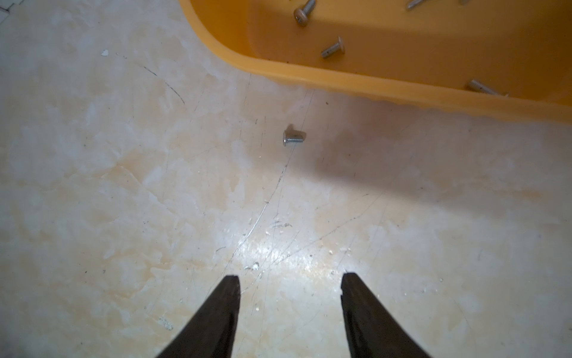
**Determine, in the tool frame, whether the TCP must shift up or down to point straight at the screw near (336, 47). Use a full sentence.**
In the end effector's frame, the vertical direction toward the screw near (336, 47) is up.

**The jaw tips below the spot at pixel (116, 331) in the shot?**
No.

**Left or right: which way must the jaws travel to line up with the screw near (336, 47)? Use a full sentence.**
To center on the screw near (336, 47), the arm must translate right.

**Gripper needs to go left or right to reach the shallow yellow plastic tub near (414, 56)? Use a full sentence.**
Horizontally, the shallow yellow plastic tub near (414, 56) is offset from the gripper to the right.

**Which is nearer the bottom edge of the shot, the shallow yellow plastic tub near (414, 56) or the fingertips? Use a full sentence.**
The fingertips are nearer the bottom of the shot than the shallow yellow plastic tub near (414, 56).

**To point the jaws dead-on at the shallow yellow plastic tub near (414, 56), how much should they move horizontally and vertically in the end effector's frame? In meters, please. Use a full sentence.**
In the gripper's own frame, pointing the fingers straight at the shallow yellow plastic tub near (414, 56) calls for a shift of 0.086 meters to the right and 0.095 meters up.

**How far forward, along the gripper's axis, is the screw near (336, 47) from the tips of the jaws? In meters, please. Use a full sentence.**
The forward distance from the fingertips along the gripper's pointing direction to the screw near (336, 47) is 0.102 meters.

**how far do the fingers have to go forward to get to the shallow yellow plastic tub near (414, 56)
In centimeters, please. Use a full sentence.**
Counting only the direction the gripper points, the shallow yellow plastic tub near (414, 56) is ahead of the jaw tips by 9.5 centimeters.

